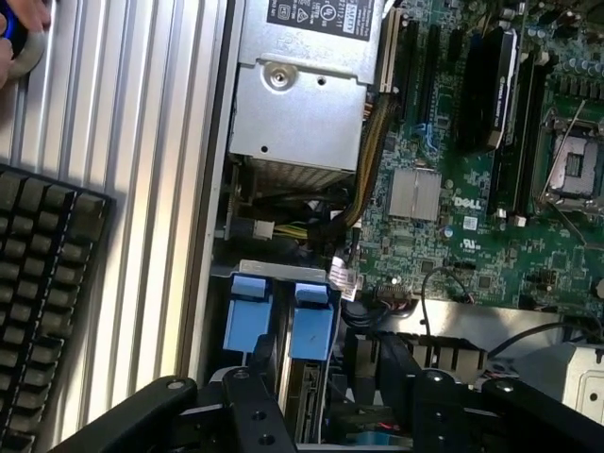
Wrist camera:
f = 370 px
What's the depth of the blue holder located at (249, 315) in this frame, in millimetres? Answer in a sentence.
Along the camera's viewing axis, the blue holder located at (249, 315) is 191 mm out.
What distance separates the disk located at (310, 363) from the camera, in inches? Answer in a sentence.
The disk located at (310, 363) sits 7.9 in from the camera.
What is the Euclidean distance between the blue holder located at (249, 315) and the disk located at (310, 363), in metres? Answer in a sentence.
As the crow flies, the blue holder located at (249, 315) to the disk located at (310, 363) is 0.043 m.
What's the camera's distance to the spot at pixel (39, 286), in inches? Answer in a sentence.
Seen from the camera, the spot at pixel (39, 286) lies at a depth of 11.7 in.
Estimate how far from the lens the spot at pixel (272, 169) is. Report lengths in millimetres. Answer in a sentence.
The camera sees the spot at pixel (272, 169) at a depth of 206 mm.
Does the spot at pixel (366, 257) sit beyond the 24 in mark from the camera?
No.
